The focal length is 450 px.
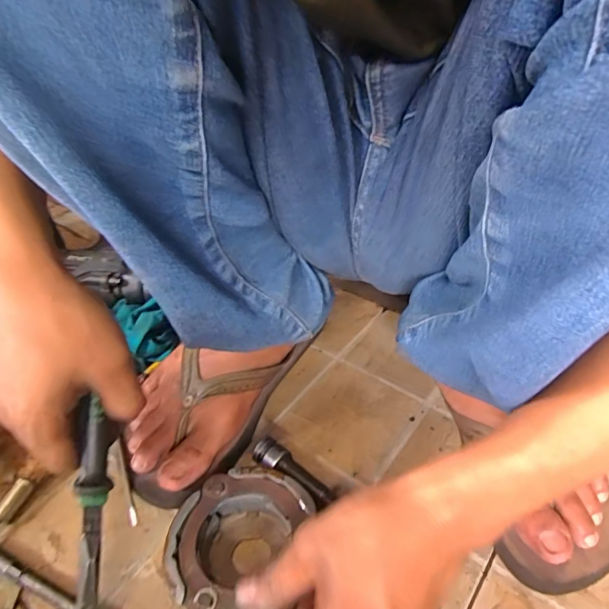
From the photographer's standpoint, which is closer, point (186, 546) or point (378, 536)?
point (378, 536)

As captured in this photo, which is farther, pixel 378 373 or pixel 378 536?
pixel 378 373

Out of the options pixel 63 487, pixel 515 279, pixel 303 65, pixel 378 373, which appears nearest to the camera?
pixel 515 279

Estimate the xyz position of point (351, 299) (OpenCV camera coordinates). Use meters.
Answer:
(0.055, -0.004, 0.515)

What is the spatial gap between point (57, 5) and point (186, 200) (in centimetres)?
11.1

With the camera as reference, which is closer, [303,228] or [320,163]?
[320,163]

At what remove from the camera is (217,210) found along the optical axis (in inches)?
10.95

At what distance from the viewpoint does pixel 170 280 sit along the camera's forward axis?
0.25m

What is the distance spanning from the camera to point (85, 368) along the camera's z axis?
0.868ft

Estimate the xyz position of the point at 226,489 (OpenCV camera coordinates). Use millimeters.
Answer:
(-55, 132, 318)

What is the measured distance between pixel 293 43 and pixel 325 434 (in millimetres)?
287

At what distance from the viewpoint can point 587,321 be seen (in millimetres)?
143

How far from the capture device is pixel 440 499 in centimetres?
21.9

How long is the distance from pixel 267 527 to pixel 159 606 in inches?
3.30

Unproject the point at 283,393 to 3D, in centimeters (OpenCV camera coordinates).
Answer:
(-1.9, 8.5, 42.3)

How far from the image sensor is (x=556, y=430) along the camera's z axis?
0.682 ft

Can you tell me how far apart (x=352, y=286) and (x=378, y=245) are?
0.630ft

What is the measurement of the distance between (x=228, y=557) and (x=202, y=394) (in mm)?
124

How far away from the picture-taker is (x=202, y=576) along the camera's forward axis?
27.6 cm

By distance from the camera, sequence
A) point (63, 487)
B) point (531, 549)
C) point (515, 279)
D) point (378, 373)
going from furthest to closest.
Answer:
point (378, 373) > point (63, 487) > point (531, 549) > point (515, 279)

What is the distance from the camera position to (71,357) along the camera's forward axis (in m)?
0.26

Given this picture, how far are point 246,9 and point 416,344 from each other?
0.24 metres

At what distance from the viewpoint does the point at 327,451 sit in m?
0.37
